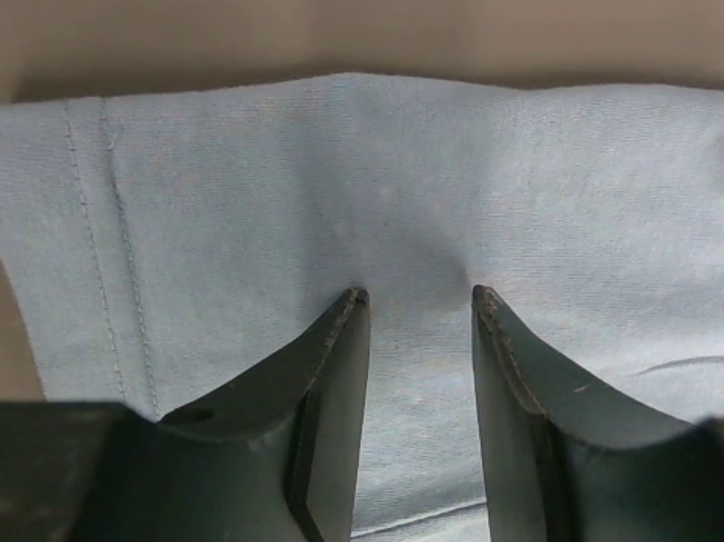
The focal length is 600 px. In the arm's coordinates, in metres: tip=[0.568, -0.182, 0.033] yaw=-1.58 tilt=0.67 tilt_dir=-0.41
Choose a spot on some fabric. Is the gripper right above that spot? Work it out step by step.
Fabric: at (695, 239)
Where the gripper would land: (415, 298)
Offset right in the picture ≈ 0.079 m
Offset up in the picture ≈ 0.010 m
Picture right, in the arm's axes = (cos(yaw), sin(yaw)) = (cos(-1.58), sin(-1.58)) = (-0.009, -1.000)
Picture up, in the arm's axes = (-sin(yaw), cos(yaw)) = (1.000, -0.009)
Move = offset right × picture right + offset up × picture up = 0.079 × (-0.009, -1.000) + 0.010 × (1.000, -0.009) = (0.009, -0.079) m
Target = tip + move = (0.568, -0.182) + (0.009, -0.079) = (0.577, -0.261) m
Distance to move = √(0.009² + (-0.079)²) = 0.080 m
Lined up (within 0.02 m)? 0.080 ≥ 0.02, so no
